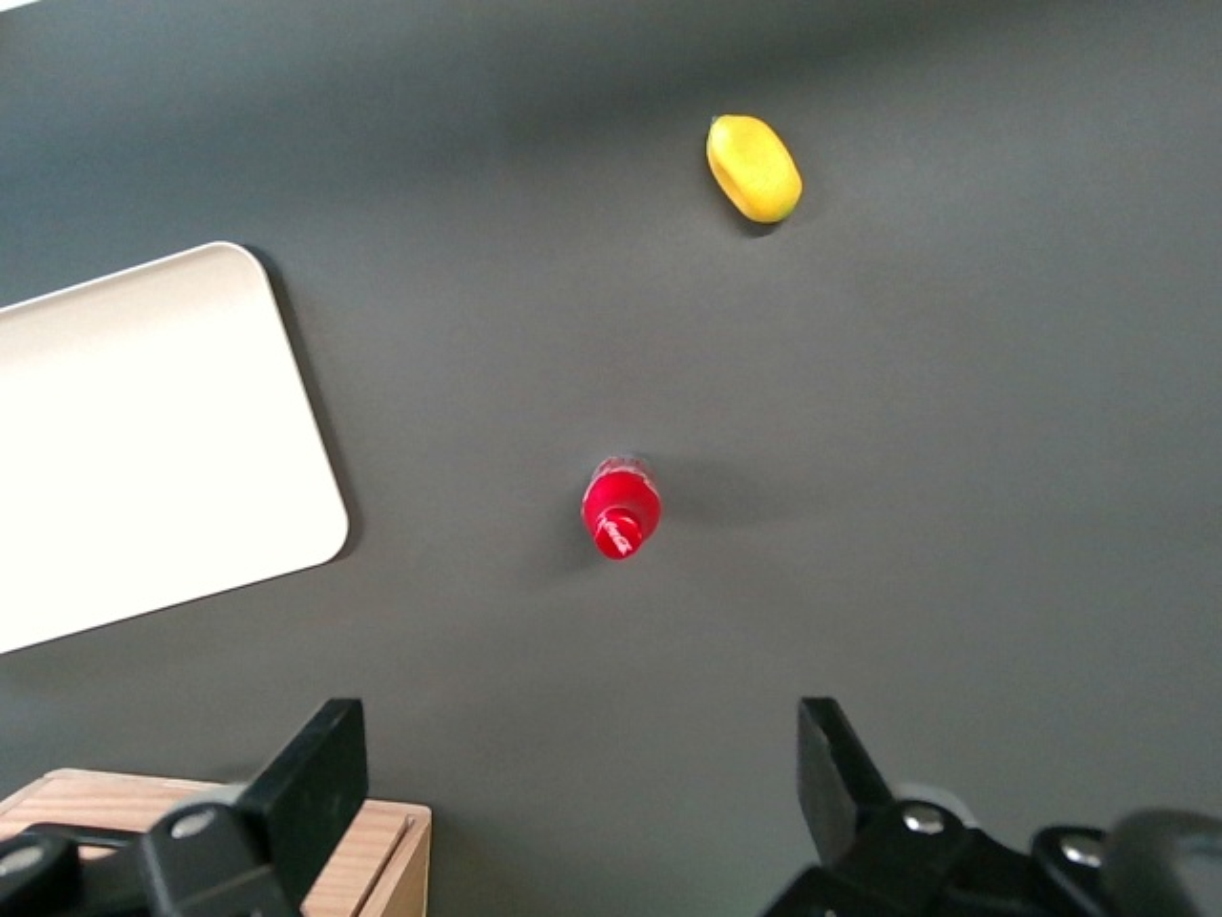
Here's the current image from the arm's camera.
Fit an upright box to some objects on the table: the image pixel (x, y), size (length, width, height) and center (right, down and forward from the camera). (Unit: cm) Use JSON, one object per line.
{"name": "red bottle", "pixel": [621, 503], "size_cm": [5.2, 4.6, 13.8], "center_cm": [0.7, 3.0, 52.1]}

